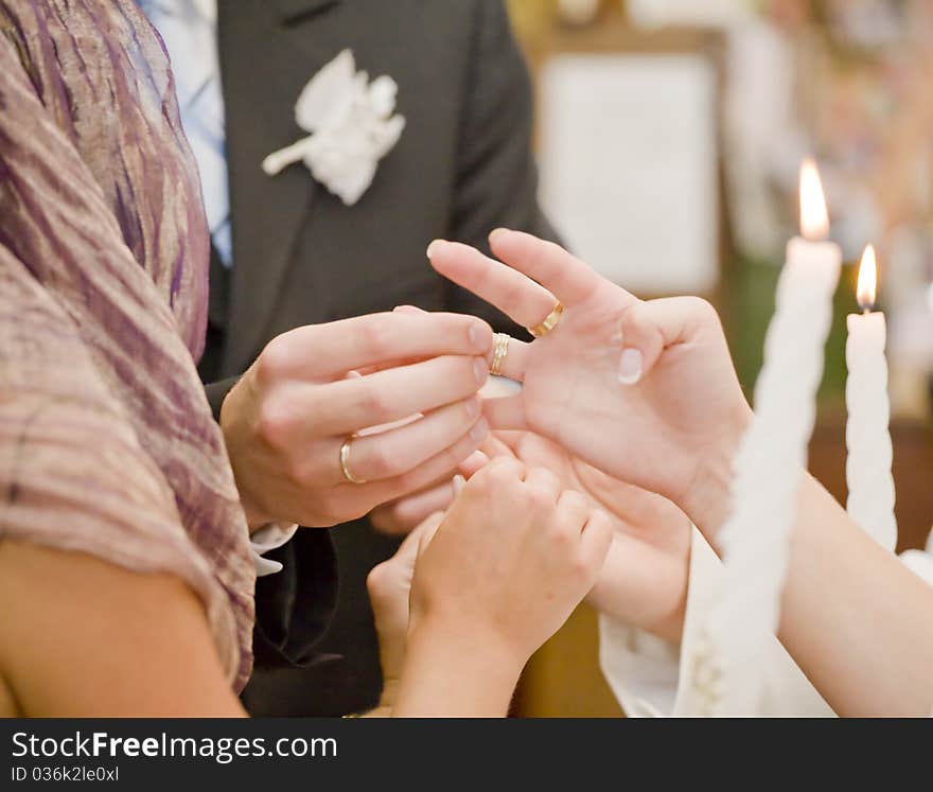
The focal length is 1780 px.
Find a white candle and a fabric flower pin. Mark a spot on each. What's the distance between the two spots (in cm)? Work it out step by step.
White candle: at (771, 461), depth ≈ 68.2 cm
Fabric flower pin: at (342, 128), depth ≈ 104.1 cm
Gap in the image plane ≈ 26.2 cm
Depth gap = 104.1 - 68.2 = 35.9 cm
Straight-line distance = √(gap in the image plane² + depth gap²) = √(26.2² + 35.9²) = 44.4 cm
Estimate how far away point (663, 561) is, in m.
1.01
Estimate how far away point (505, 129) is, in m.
1.26
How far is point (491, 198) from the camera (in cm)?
121.7
